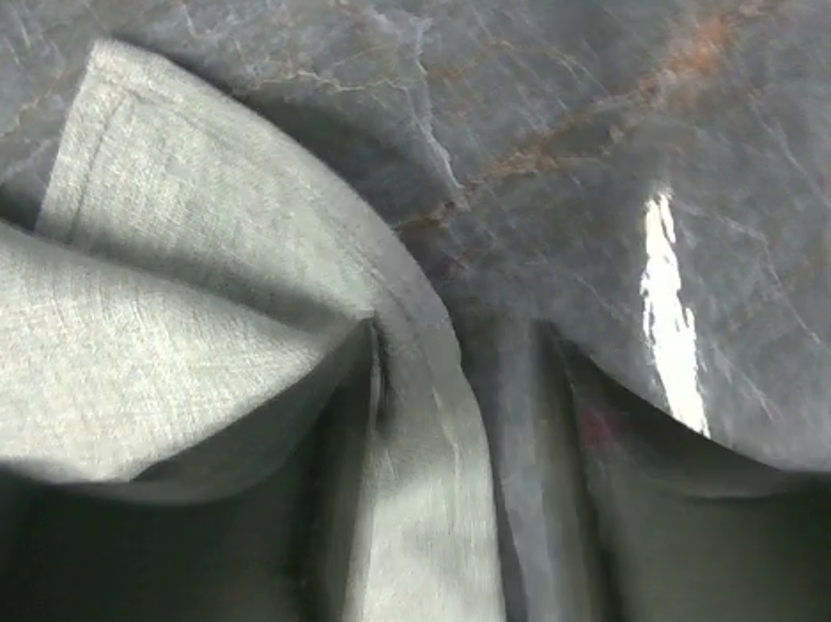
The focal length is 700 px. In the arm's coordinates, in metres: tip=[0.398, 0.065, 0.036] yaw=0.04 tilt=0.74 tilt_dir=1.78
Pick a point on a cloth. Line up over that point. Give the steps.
Cloth: pixel (199, 259)
Spot straight below the gripper: (471, 311)
Offset right in the image ~ -0.068 m
Offset up in the image ~ 0.013 m
Image right, in the arm's axes = (cos(yaw), sin(yaw)) = (cos(0.04), sin(0.04)) = (0.999, 0.040)
Image up, in the arm's axes = (-sin(yaw), cos(yaw)) = (-0.040, 0.999)
Move = offset right * image right + offset up * image up = -0.068 * (0.999, 0.040) + 0.013 * (-0.040, 0.999) = (-0.068, 0.010) m
Target = tip + move = (0.398, 0.065) + (-0.068, 0.010) = (0.330, 0.075) m
Length of the move = sqrt((-0.068)**2 + 0.010**2) = 0.069 m
Already lined up (within 0.02 m)? 0.069 >= 0.02, so no
